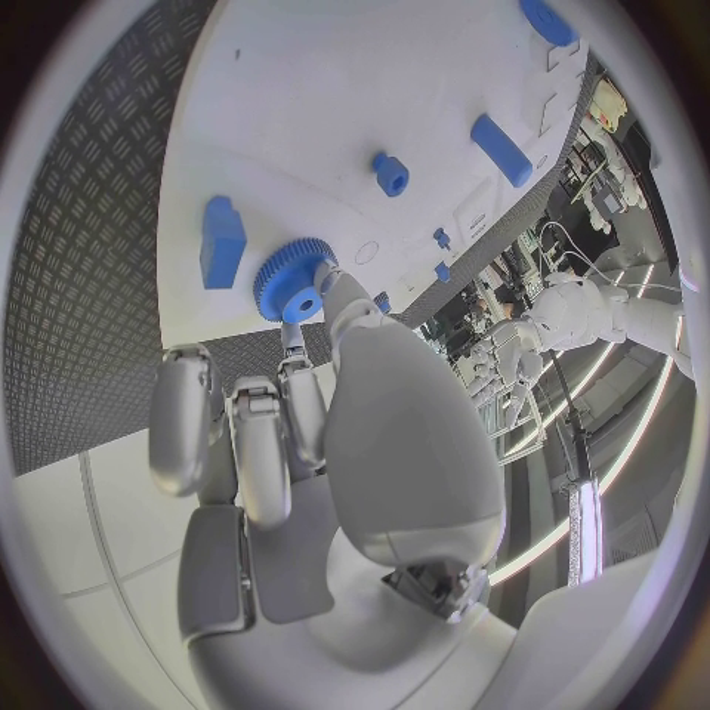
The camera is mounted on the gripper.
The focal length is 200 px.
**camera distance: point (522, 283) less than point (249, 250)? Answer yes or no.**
No.

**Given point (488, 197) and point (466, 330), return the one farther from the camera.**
Point (466, 330).

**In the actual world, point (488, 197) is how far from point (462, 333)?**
1664 mm.

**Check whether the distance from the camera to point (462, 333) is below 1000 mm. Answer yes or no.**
No.

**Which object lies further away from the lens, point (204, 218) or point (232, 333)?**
Point (232, 333).

